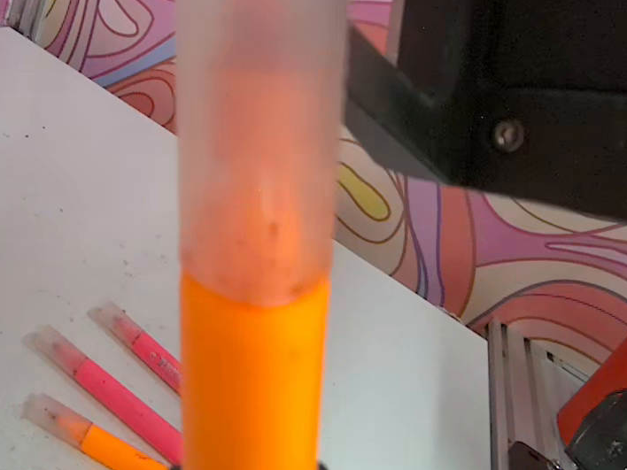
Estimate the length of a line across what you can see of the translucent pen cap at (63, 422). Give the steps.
Physical size: about 4.0 cm
Endpoints: (26, 400), (85, 436)
Apparent size = sqrt((85 - 26)^2 + (436 - 400)^2) = 69 px
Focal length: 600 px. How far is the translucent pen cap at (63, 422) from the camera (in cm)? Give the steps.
Depth = focal length * physical size / apparent size = 600 * 4.0 / 69 = 34.8 cm
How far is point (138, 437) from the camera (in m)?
0.37
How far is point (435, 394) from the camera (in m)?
0.54
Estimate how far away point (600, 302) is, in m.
0.67
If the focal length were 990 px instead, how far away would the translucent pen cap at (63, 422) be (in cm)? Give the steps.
Depth = focal length * physical size / apparent size = 990 * 4.0 / 69 = 57.4 cm
